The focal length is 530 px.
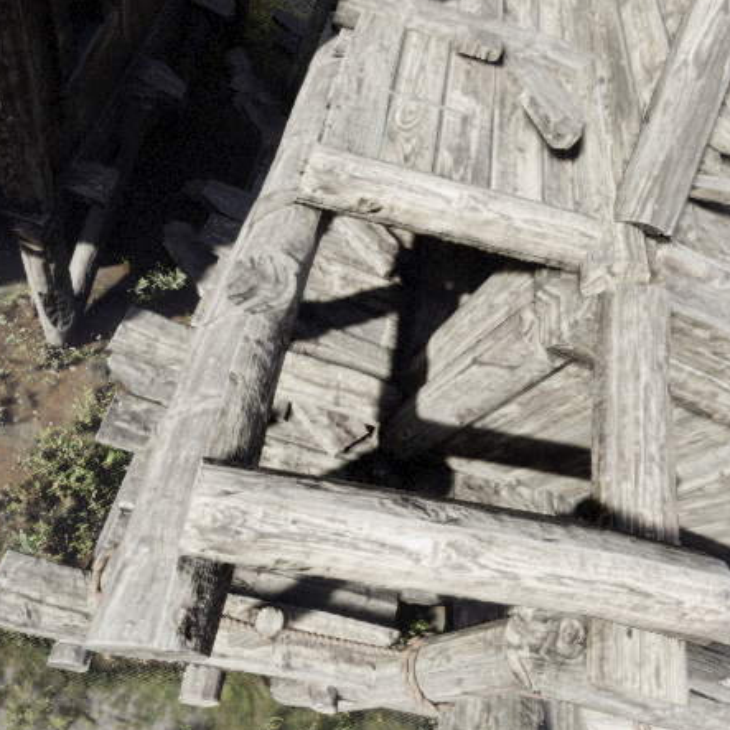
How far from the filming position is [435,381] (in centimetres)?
490

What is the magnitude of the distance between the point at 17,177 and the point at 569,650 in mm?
5635

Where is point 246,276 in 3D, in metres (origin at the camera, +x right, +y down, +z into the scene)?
(-0.76, -0.58, 3.41)

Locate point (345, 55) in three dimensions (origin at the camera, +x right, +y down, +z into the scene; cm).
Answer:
(-15, -250, 421)

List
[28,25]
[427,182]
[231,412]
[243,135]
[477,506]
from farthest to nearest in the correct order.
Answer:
1. [243,135]
2. [28,25]
3. [427,182]
4. [231,412]
5. [477,506]

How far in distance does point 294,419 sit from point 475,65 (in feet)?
12.4

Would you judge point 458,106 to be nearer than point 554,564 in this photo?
No

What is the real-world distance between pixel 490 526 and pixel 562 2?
5788 millimetres

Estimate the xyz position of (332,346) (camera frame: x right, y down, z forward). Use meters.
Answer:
(-0.37, -0.21, 5.99)

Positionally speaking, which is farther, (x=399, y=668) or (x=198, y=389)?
(x=399, y=668)

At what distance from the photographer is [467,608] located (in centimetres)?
515

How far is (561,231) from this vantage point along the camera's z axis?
3596 millimetres

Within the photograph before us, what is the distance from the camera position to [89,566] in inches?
174

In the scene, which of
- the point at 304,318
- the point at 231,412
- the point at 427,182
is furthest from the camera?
the point at 304,318

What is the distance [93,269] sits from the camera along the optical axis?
729cm

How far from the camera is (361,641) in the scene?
14.9 ft

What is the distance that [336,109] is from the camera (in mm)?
3848

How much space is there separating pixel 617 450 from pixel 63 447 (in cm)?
659

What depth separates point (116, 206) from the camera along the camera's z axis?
738cm

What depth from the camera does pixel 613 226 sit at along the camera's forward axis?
3.62m

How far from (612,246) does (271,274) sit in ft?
7.56

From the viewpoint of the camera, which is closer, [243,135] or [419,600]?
[419,600]

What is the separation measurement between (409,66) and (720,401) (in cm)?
370
